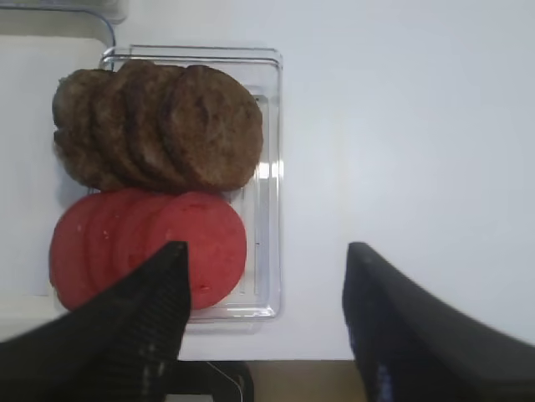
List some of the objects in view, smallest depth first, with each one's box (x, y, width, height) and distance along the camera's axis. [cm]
1. red round slice: [49, 193, 59, 117]; 25.1 cm
2. brown burger patty: [53, 70, 72, 121]; 25.7 cm
3. red round slice: [85, 188, 64, 103]; 26.4 cm
4. brown burger patty: [92, 60, 68, 130]; 26.8 cm
5. red round slice: [112, 195, 61, 83]; 26.8 cm
6. brown burger patty: [125, 65, 62, 127]; 27.4 cm
7. brown burger patty: [160, 65, 102, 126]; 30.0 cm
8. red round slice: [146, 192, 101, 117]; 30.4 cm
9. clear plastic tray: [0, 4, 282, 334]; 34.7 cm

